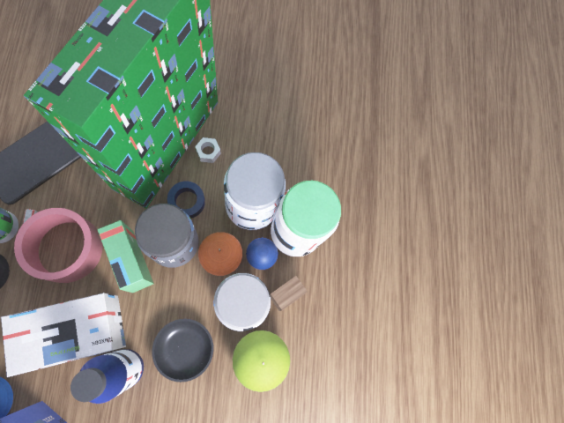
Tell me the distance from the camera to the bowl at pixel (182, 350). (Unit: centimetres) about 56.8 centimetres
From where this photo was taken, how far away is the jar at pixel (305, 218)? (Unit: centimetres) about 49.0 centimetres
Give the depth of the ball at pixel (262, 253) relative to the camera. (Unit: centimetres) about 57.1 centimetres
What is the direct line distance between the bowl at pixel (182, 350) and the ball at pixel (262, 253)? (Unit: centimetres) about 16.8 centimetres
